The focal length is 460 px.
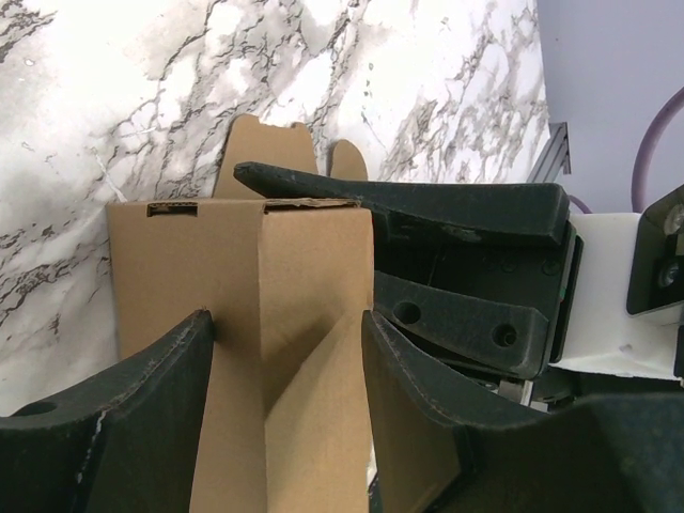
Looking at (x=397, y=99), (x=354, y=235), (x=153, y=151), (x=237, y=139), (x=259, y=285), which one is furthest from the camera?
(x=397, y=99)

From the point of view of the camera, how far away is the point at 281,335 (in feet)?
0.452

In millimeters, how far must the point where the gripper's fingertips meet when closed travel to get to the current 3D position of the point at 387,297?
42

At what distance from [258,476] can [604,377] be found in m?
0.155

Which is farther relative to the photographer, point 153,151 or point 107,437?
point 153,151

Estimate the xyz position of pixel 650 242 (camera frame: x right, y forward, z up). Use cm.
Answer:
(10.2, 16.0, 0.5)

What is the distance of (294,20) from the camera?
0.257m

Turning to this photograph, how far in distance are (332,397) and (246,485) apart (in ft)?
0.129

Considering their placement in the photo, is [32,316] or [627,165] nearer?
[32,316]

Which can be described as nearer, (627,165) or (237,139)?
(237,139)

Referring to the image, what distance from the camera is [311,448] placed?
6.00 inches

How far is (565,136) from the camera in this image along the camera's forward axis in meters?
0.720

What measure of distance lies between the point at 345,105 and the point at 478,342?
19.6 cm

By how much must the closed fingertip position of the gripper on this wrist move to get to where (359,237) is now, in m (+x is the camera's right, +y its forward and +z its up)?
(0.023, 0.009, 0.027)

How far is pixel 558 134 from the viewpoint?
70.5 centimetres

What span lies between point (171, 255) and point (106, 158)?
5.9cm

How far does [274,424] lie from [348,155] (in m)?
0.206

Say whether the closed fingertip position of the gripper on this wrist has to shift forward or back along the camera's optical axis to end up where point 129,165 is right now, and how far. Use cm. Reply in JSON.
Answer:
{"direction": "forward", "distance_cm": 4.1}

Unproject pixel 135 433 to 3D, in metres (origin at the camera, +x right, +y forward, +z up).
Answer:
(-0.035, 0.075, -0.030)

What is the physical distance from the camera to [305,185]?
0.582 feet

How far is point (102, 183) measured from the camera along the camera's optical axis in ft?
0.590

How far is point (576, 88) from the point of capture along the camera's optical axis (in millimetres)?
662

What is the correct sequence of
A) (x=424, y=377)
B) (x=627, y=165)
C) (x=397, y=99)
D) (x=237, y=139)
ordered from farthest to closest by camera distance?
(x=627, y=165)
(x=397, y=99)
(x=237, y=139)
(x=424, y=377)

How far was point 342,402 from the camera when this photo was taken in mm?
162

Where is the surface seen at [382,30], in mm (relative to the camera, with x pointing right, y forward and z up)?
(27, 325, 157)

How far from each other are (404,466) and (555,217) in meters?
0.113

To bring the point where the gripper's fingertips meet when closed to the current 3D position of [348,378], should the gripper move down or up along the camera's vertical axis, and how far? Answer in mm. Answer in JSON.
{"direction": "down", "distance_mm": 23}
